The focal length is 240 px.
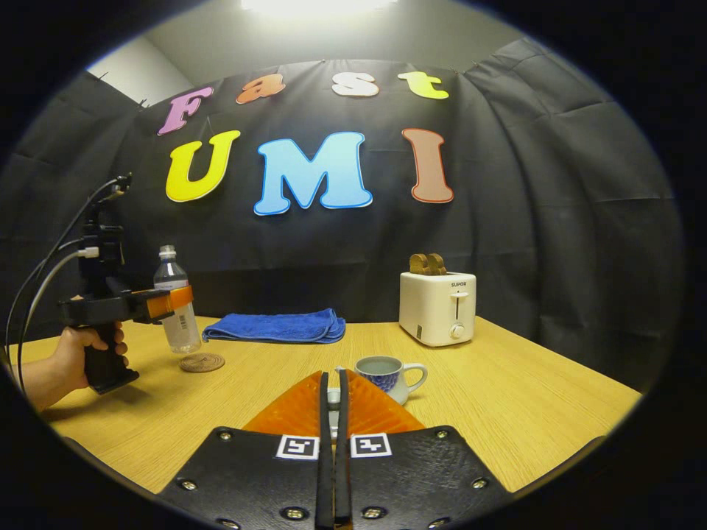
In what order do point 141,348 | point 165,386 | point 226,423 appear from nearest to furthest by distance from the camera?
point 226,423
point 165,386
point 141,348

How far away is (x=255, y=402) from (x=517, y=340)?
53.3 centimetres

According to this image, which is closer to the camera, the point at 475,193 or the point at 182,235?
the point at 182,235

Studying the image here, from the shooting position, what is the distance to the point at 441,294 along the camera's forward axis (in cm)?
44.3

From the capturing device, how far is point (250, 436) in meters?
0.056

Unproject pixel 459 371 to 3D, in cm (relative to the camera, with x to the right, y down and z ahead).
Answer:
(18.4, 19.9, 32.8)

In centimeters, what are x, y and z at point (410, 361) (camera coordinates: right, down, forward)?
(11.1, 20.3, 39.8)

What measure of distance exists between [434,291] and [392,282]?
0.247 meters

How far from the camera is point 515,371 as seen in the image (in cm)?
28.0

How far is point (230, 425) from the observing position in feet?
0.603

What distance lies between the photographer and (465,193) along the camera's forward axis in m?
0.706

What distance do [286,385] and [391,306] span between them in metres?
0.445

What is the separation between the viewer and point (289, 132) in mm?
680

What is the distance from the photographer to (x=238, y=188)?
65.6cm

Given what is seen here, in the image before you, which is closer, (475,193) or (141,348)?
(141,348)

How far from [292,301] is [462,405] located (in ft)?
1.873

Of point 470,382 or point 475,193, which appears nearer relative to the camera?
point 470,382

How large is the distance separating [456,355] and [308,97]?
1071 mm

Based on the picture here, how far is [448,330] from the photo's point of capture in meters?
0.437

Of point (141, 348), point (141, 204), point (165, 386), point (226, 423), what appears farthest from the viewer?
point (141, 204)

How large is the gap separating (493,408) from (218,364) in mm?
458

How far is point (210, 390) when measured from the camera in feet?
0.850

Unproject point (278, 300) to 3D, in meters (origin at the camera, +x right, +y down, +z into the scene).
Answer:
(-0.230, 0.124, 0.682)
